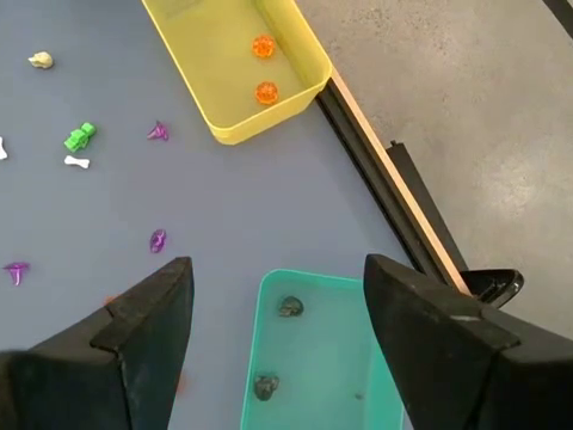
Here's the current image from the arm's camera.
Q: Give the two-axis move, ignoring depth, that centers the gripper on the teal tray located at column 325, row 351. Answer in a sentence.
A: To face the teal tray located at column 325, row 351 head-on, the hand should translate 7.1 cm to the right and 19.9 cm down.
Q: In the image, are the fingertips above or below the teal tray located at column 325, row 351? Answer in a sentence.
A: In the image, the fingertips are above the teal tray located at column 325, row 351.
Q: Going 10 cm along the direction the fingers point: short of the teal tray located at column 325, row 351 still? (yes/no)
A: Yes.
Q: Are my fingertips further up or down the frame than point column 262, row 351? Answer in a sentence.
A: In the frame, the fingertips appear further up.
